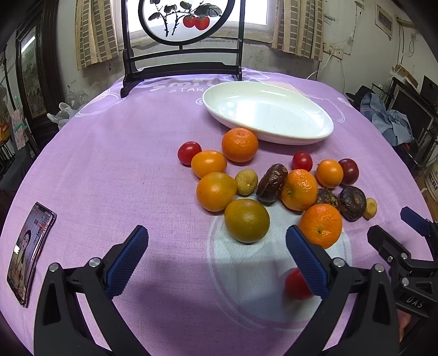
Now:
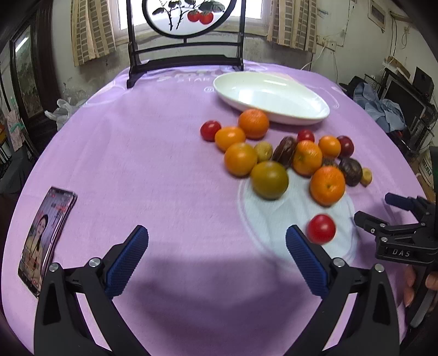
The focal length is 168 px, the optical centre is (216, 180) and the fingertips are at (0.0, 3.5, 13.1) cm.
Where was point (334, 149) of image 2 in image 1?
[335, 177]
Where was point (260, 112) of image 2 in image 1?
[248, 132]
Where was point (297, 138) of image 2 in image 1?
[292, 163]
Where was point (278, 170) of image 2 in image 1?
[257, 211]
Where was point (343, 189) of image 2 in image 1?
[339, 232]
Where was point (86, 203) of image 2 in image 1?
[62, 224]
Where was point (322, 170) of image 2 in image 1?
[315, 209]
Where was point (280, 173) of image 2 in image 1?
[258, 215]
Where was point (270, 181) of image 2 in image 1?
[245, 224]
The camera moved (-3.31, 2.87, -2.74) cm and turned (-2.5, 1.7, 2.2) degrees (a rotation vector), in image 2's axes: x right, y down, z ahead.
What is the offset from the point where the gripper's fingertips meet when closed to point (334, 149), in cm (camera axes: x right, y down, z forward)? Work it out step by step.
Match in image 1: (335, 177)
Lens distortion: too large to triangulate
Depth by eye ≈ 20.3 cm
Right of the camera ≈ 17.6 cm
Down from the camera ≈ -4.6 cm
Offset = (right, down, depth) - fingertips = (17.6, -4.6, 20.3) - (0.0, 3.5, 13.1) = (17.6, -8.1, 7.2) cm
Between the fingers? no
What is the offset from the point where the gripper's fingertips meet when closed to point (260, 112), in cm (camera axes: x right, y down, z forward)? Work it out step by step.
Match in image 1: (248, 132)
Lens distortion: too large to triangulate
Depth by eye ≈ 22.5 cm
Right of the camera ≈ 6.4 cm
Down from the camera ≈ -9.9 cm
Offset = (right, down, depth) - fingertips = (6.4, -9.9, 22.5) - (0.0, 3.5, 13.1) = (6.4, -13.4, 9.4) cm
Between the fingers? no
